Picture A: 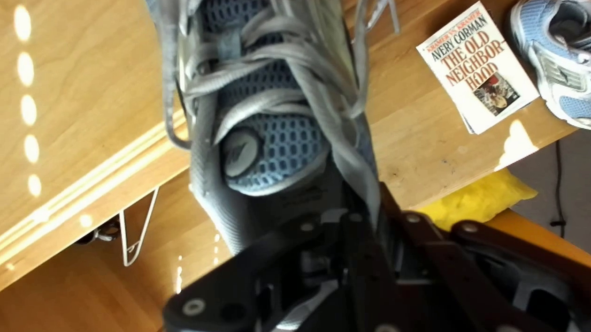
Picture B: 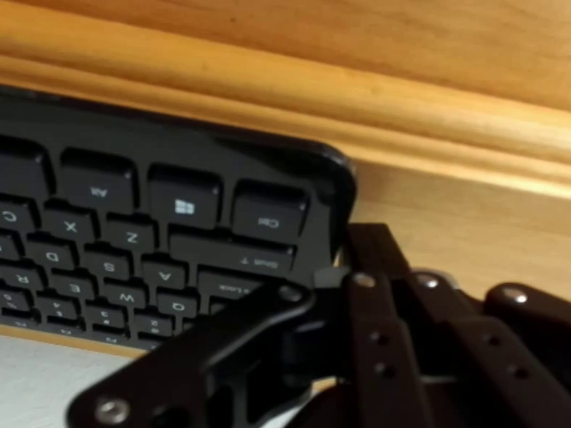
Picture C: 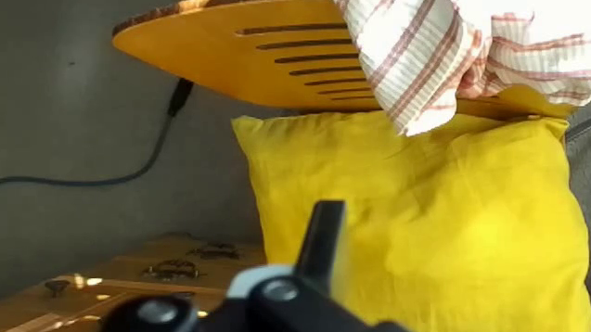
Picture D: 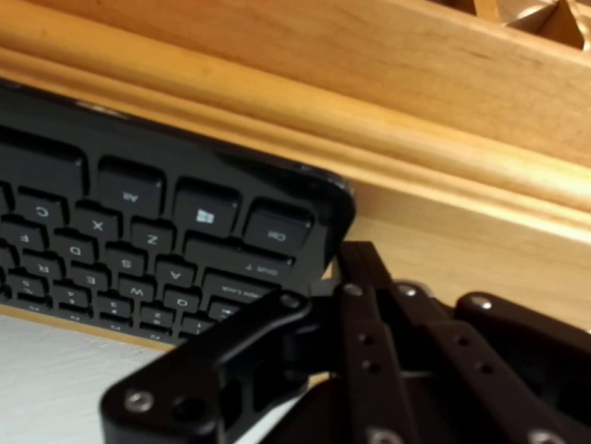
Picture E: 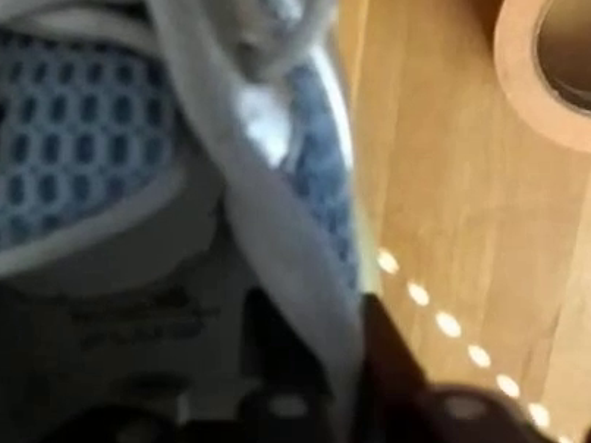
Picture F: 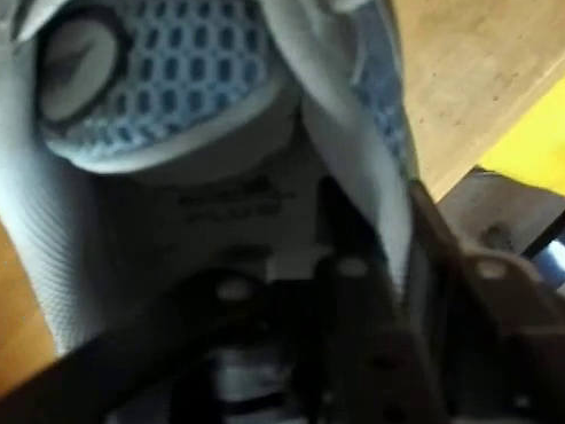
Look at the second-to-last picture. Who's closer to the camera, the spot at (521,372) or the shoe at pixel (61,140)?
The shoe at pixel (61,140)
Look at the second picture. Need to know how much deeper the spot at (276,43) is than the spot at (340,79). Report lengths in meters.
0.025 metres
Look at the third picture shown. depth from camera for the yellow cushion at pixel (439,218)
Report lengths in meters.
0.758 metres
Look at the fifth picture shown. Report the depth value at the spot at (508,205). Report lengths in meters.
0.673 metres
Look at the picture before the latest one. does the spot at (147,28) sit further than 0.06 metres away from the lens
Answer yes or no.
Yes
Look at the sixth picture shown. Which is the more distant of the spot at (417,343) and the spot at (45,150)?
The spot at (45,150)
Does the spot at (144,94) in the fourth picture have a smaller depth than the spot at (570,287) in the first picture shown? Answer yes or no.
No
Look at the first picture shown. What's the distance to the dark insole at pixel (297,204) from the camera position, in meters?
0.148 metres
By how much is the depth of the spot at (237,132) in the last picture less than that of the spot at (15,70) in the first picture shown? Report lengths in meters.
0.088 metres
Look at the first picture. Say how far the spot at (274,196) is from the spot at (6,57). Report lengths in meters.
0.218 metres
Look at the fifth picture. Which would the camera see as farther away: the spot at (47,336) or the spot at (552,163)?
The spot at (552,163)
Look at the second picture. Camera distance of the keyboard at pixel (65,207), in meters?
0.163 metres
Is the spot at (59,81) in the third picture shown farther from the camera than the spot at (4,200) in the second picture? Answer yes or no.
Yes
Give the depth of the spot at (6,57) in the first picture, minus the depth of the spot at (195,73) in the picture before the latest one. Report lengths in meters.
0.096 metres
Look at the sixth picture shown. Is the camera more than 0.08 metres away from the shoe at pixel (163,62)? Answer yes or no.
Yes
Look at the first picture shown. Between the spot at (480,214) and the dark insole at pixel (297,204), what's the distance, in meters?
0.905 metres
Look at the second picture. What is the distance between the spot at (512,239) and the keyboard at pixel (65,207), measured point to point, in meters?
0.145 metres
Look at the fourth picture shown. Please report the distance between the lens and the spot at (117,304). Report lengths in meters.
0.199 metres
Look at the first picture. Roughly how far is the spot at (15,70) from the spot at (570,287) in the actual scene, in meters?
0.312 metres
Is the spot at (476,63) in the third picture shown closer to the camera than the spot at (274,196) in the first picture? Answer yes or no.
No
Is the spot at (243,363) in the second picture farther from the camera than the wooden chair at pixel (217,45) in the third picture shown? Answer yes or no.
No
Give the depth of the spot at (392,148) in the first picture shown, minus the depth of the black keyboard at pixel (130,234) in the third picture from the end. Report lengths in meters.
0.468 metres
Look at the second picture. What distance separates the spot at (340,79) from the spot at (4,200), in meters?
0.108 metres
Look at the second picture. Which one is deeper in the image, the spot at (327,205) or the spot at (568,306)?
The spot at (327,205)
